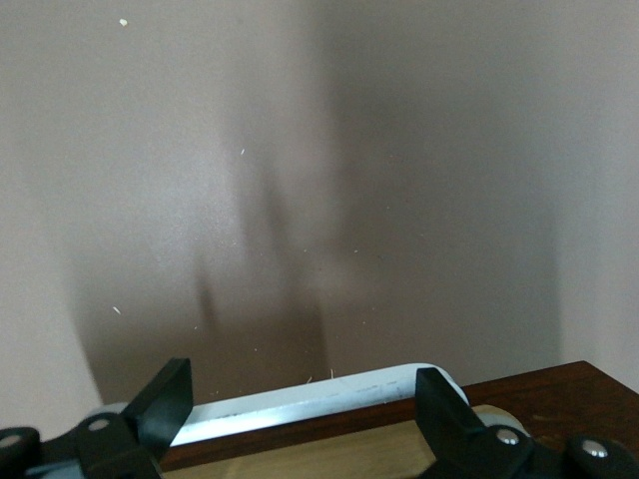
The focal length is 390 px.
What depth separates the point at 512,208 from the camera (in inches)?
11.20

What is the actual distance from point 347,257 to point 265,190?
0.076m

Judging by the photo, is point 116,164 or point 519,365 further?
point 519,365

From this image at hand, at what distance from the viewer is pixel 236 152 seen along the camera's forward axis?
0.259m

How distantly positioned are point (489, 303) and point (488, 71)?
0.556ft

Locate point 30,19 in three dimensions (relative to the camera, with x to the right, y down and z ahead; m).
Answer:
(-0.176, -0.135, 0.232)

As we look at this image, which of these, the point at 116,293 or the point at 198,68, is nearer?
the point at 198,68

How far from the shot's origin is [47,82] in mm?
240

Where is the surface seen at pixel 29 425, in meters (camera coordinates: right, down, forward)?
(-0.220, 0.136, 0.288)

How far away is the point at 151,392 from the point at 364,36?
0.237 meters

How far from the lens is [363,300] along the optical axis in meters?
0.290

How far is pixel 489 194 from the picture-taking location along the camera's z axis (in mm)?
281

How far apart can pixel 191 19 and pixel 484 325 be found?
0.299 meters

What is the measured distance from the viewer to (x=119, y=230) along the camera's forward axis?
0.263 m

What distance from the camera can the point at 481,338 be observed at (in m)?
0.305

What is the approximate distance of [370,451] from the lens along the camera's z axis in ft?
0.530

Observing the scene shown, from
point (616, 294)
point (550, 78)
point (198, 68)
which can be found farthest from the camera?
point (616, 294)

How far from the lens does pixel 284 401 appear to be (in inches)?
5.59

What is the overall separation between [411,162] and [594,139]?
0.137 m

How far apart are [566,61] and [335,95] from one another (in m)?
0.163

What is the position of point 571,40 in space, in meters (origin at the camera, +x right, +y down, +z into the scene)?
(0.170, -0.139, 0.263)

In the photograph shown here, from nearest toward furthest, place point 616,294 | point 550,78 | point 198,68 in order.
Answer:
point 198,68, point 550,78, point 616,294
